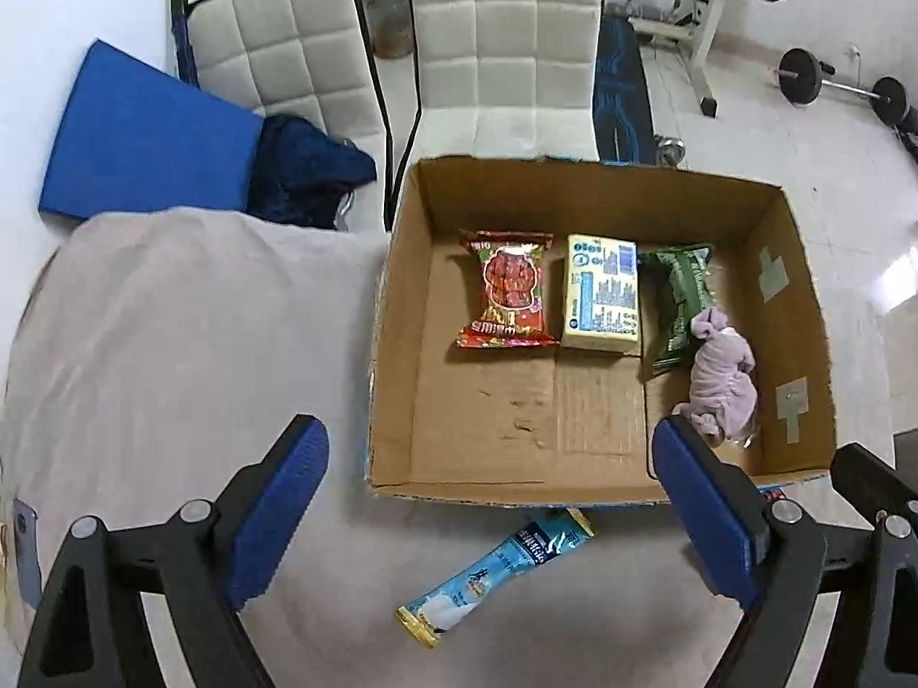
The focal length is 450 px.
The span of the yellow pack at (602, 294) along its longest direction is 0.097 m.
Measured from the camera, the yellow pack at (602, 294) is 0.357 m away.
